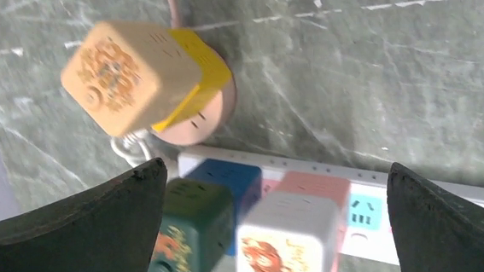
- how far do the fingers have to go forward to get to the power strip near 369,244
[centimeters] Just the number.
= 4.8
- is the power strip near 369,244 on the gripper's right side
= yes
